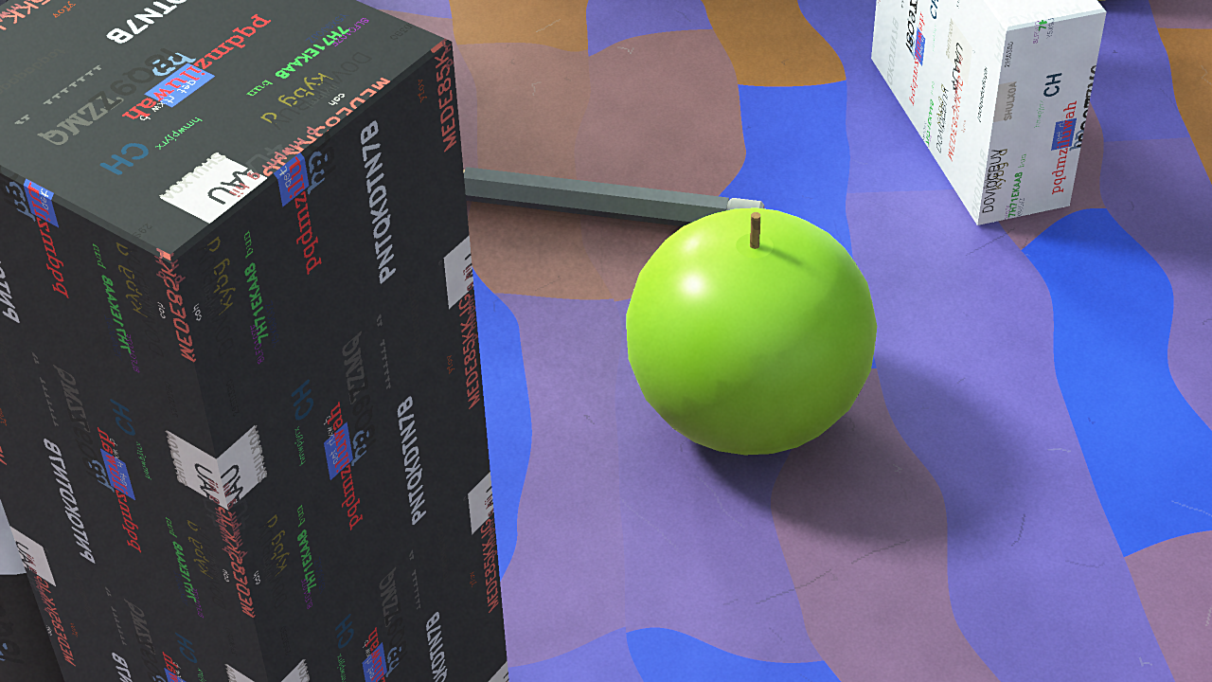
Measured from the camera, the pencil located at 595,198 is 59.9 cm away.
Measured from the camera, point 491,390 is 55.4 cm away.
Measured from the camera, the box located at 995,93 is 56.4 cm away.
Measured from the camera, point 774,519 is 51.9 cm away.
